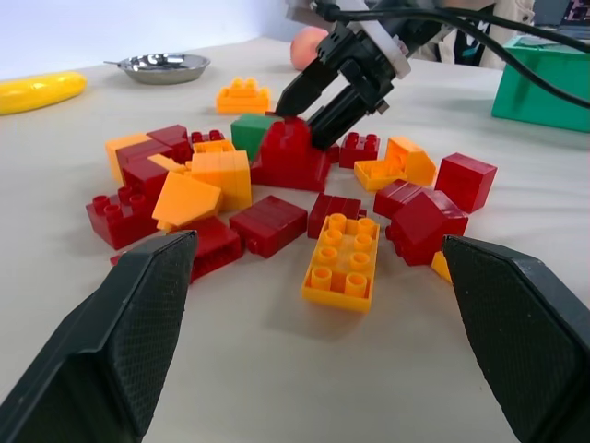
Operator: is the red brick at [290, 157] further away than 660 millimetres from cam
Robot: no
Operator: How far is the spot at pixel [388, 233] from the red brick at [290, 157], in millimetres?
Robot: 94 millimetres or so.
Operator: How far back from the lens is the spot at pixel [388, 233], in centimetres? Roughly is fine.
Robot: 24 centimetres.
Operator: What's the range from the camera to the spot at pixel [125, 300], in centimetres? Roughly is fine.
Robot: Its depth is about 6 centimetres.
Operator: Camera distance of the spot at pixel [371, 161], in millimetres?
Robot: 301 millimetres.
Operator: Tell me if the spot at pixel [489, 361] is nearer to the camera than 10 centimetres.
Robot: yes
